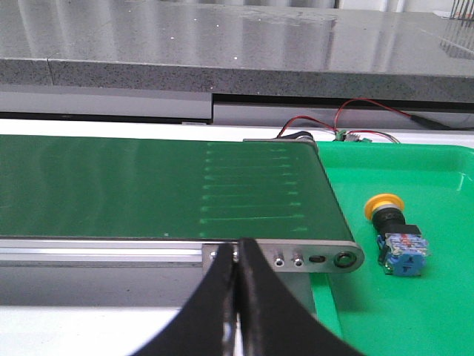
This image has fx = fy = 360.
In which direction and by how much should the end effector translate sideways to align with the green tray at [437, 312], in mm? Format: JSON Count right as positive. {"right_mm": 157}
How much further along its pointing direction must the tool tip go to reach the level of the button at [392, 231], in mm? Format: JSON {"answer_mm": 195}
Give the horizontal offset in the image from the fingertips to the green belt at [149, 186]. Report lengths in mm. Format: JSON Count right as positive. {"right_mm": -77}
